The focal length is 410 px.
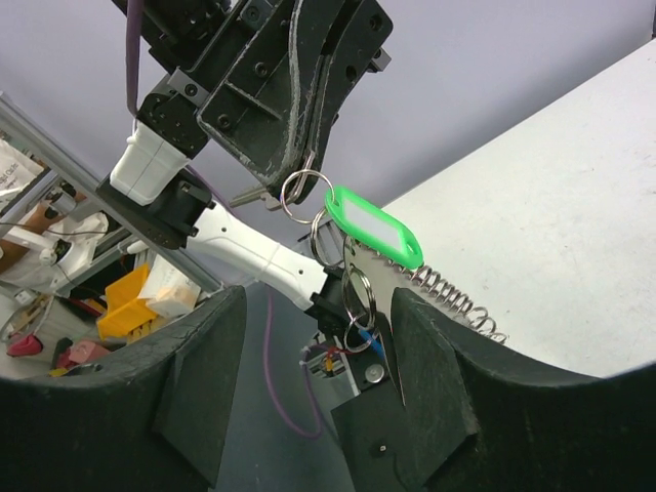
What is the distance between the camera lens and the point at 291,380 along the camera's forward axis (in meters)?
0.68

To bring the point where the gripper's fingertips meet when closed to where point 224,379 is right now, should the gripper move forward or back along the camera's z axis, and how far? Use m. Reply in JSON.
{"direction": "back", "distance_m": 0.032}

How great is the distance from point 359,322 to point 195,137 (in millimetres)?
368

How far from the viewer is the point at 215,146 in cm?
71.1

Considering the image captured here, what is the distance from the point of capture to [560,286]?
560 millimetres

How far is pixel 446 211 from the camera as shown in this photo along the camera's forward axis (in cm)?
74.5

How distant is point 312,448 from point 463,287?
0.34 meters

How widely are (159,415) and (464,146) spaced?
2.866ft

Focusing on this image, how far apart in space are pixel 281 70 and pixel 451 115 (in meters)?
0.69

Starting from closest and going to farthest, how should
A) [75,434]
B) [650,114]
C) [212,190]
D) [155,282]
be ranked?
[75,434] → [212,190] → [650,114] → [155,282]

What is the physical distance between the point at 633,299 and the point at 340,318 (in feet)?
1.23

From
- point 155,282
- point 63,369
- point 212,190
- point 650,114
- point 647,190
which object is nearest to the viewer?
point 212,190

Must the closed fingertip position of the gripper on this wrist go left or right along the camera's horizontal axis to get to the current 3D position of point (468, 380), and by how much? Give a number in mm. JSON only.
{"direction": "right", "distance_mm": 29}

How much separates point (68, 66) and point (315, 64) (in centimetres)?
56.2

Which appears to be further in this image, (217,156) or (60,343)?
(60,343)

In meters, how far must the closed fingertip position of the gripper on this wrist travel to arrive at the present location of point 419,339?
0.05

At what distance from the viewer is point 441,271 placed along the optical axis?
67.3 cm

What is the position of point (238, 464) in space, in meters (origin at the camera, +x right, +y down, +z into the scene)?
(-0.139, 0.351, 0.637)

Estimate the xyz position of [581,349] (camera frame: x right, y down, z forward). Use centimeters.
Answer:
(32.1, 13.1, 50.1)

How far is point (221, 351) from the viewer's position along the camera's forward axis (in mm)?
113

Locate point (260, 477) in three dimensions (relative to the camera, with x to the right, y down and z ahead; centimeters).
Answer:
(-9.9, 35.3, 60.7)

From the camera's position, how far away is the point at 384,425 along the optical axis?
0.56 metres

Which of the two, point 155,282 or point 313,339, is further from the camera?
point 155,282

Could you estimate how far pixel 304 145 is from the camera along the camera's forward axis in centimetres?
15.0

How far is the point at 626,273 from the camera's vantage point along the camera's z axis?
0.53 m

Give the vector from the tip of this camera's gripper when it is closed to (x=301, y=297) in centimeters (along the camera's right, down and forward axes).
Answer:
(-3.1, 5.6, 41.7)

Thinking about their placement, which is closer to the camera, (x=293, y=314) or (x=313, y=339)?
(x=313, y=339)
